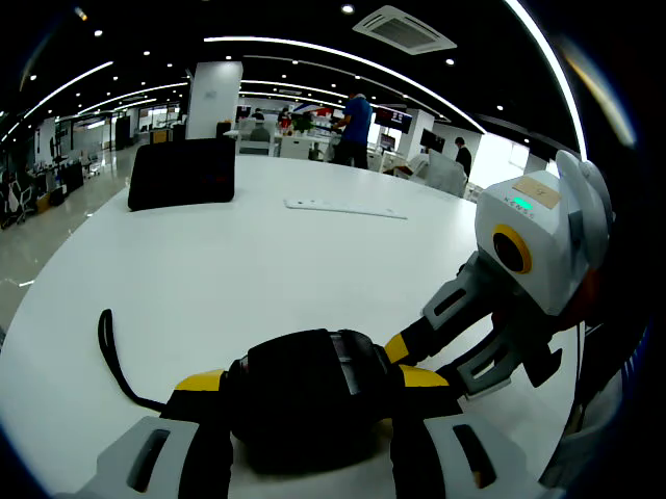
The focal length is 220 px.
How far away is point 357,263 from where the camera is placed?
29.5 centimetres

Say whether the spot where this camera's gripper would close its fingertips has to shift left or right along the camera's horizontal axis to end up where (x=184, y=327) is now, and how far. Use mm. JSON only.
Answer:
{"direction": "left", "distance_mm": 124}

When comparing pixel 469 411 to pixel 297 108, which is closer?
pixel 469 411

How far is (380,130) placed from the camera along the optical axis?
4.13 meters

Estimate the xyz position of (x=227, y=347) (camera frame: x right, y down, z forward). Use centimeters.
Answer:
(-7.7, 6.7, 16.0)

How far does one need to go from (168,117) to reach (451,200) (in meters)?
6.39

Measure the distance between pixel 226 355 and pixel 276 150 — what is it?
124.45 inches

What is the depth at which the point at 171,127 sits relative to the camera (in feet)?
12.54

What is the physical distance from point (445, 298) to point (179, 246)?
304 millimetres

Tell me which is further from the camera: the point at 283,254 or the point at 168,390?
the point at 283,254

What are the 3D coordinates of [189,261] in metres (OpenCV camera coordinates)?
(-0.159, -0.004, 0.233)

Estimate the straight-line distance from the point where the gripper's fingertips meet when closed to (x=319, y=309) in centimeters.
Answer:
10.1

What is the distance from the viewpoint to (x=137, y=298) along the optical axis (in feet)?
0.55

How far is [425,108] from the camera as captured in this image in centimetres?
472.2

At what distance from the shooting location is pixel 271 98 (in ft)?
16.67

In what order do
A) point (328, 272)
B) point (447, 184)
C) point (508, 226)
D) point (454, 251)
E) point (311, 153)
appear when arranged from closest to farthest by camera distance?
point (508, 226)
point (328, 272)
point (454, 251)
point (447, 184)
point (311, 153)

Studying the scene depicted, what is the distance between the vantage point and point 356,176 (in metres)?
0.81

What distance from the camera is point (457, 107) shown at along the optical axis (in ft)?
12.00

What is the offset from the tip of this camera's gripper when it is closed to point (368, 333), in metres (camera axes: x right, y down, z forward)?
(0.040, 0.006, 0.085)

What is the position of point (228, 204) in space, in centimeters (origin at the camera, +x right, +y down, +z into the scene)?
(-17.7, -11.4, 38.1)

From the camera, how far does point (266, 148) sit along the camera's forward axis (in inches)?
97.69

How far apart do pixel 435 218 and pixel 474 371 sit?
560 millimetres

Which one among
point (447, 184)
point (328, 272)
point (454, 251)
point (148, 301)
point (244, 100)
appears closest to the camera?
point (148, 301)

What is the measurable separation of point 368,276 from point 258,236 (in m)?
0.16

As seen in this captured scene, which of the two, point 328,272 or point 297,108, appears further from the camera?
point 297,108

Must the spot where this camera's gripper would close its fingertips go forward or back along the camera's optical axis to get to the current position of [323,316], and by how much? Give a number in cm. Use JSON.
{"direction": "forward", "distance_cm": 9.3}

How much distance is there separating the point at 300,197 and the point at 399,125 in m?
3.88
